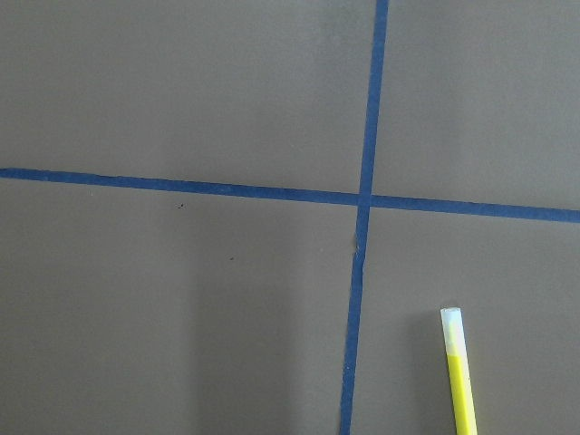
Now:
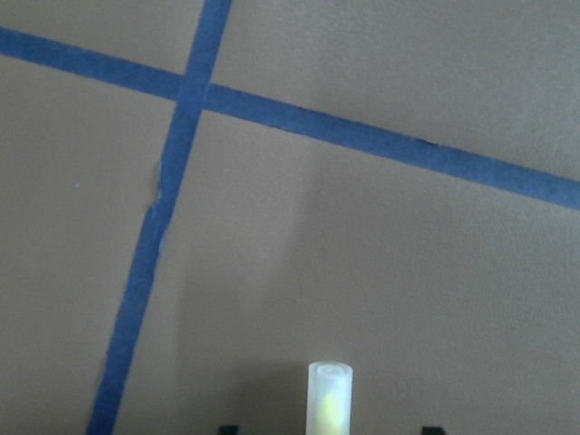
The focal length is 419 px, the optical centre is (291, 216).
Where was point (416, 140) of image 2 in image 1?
[468, 202]
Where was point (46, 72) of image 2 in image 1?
[298, 203]
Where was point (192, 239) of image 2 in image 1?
[376, 264]
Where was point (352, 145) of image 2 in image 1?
[440, 210]
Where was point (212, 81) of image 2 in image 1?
[372, 193]
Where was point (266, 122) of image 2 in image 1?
[399, 207]
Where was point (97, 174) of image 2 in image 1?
[329, 243]
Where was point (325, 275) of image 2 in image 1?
[439, 269]
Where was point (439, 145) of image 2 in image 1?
[479, 203]
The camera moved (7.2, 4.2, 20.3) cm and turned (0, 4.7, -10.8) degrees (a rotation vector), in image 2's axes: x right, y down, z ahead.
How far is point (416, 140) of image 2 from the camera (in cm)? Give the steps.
In image 1: (468, 202)
Lens distortion: small
Without the rotation = (468, 202) rotated by (0, -4.7, 10.8) degrees = (428, 232)
Shift in y = 232 − 140 = 92 px
Pixels from centre = 232 − 216 = 16 px
Depth = (focal length × move down − pixels from centre × move ahead) ÷ shift = (419 × 4.2 − 16 × 20.3) ÷ 92 = (1759.8 − 324.8) ÷ 92 = 1435 ÷ 92 = 15.6 cm
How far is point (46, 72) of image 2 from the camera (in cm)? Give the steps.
In image 1: (298, 203)
Lens distortion: small
Without the rotation = (298, 203) rotated by (0, -4.7, 10.8) degrees = (266, 201)
Shift in x = 266 − 46 = 220 px
Pixels from centre = 266 − 291 = -25 px
Depth = (focal length × move right − pixels from centre × move ahead) ÷ shift = (419 × 7.2 − (-25) × 20.3) ÷ 220 = (3016.8 − (-507.5)) ÷ 220 = 3524.3 ÷ 220 = 16.0 cm
